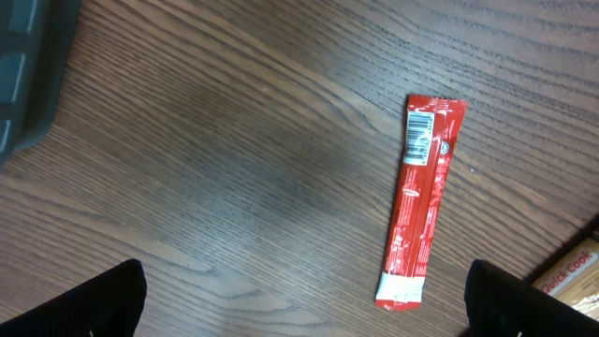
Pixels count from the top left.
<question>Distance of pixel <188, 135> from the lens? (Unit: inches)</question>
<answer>8.0</answer>
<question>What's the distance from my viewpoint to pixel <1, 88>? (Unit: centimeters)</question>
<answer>15.6</answer>
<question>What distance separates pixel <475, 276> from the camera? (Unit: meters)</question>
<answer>0.082</answer>
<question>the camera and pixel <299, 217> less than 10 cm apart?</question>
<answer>no</answer>
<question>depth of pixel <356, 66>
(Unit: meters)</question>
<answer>0.186</answer>
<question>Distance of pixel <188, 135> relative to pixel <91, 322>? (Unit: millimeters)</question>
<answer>145</answer>
